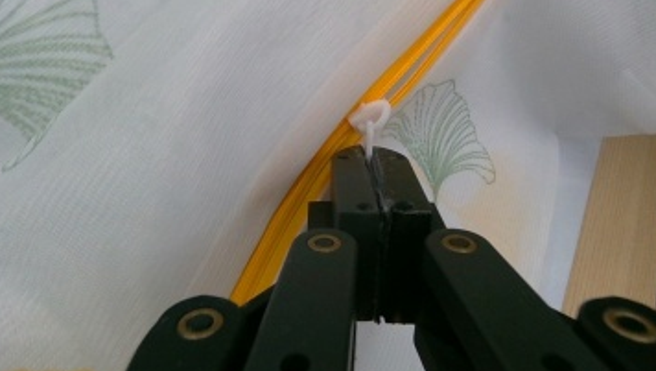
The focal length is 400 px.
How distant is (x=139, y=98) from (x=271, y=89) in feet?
0.12

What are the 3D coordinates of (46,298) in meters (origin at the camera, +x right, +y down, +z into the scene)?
(-0.067, 0.027, 0.094)

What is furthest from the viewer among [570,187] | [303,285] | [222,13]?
[570,187]

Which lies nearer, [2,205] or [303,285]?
[303,285]

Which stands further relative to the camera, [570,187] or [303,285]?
[570,187]

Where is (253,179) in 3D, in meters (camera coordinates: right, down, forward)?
(-0.018, -0.001, 0.099)

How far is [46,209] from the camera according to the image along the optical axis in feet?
0.31

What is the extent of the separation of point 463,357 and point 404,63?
0.09 m

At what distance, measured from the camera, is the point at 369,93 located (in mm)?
118

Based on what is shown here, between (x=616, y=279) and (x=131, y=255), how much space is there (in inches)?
8.26

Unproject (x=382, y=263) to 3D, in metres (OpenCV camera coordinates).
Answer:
(0.011, 0.016, 0.083)

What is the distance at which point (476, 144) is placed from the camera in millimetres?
152

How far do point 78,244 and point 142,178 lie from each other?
25 millimetres

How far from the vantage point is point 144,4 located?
0.387ft

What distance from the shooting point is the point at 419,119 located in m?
0.14

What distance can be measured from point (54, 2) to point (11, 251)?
0.224 ft

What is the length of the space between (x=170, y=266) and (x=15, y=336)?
1.57 inches

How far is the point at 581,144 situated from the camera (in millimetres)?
178

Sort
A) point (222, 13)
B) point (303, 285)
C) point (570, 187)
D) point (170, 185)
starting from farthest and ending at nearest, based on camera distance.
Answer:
point (570, 187), point (222, 13), point (170, 185), point (303, 285)

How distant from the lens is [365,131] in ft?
0.36

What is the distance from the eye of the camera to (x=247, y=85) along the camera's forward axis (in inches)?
4.70

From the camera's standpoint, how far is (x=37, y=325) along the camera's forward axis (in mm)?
93

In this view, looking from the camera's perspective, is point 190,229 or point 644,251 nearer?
point 190,229
